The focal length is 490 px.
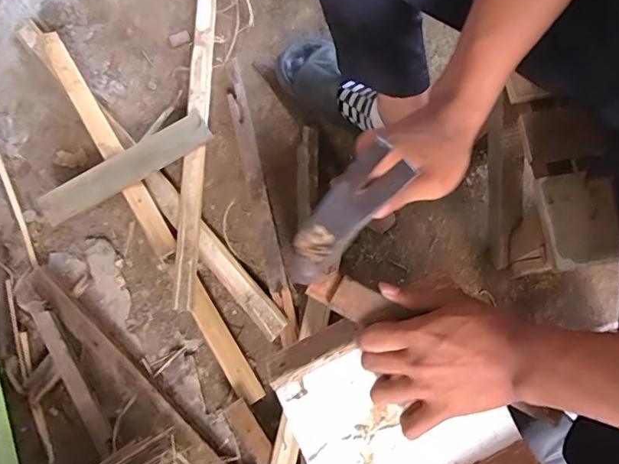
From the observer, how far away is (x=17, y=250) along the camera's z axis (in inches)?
32.28

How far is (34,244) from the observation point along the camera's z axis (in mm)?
797

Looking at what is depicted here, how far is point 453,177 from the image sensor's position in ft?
1.240

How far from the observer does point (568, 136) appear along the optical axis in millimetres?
505

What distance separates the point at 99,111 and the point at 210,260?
30.5cm

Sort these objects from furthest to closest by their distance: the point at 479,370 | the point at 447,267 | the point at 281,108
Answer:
the point at 281,108, the point at 447,267, the point at 479,370

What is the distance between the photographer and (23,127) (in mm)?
852

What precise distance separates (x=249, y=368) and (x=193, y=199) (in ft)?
0.883

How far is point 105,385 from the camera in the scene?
2.498 ft

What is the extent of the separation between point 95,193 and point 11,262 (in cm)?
16.5

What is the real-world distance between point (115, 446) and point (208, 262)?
0.276 m

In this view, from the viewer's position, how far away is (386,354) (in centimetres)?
39.3

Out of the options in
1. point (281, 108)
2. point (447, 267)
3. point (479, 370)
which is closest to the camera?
point (479, 370)

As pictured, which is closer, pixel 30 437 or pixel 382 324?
pixel 382 324

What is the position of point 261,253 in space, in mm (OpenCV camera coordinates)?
(-70, 32, 764)

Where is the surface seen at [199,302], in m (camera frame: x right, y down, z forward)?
(-0.156, 0.102, 0.742)

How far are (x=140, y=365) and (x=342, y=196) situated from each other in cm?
54.9

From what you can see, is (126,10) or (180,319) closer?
(180,319)

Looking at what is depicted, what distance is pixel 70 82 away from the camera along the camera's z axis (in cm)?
81.6

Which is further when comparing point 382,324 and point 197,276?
point 197,276

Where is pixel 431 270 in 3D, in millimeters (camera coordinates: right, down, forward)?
(193, 61, 743)

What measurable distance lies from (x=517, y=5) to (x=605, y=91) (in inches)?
4.72

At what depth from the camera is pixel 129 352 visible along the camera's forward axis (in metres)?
0.767
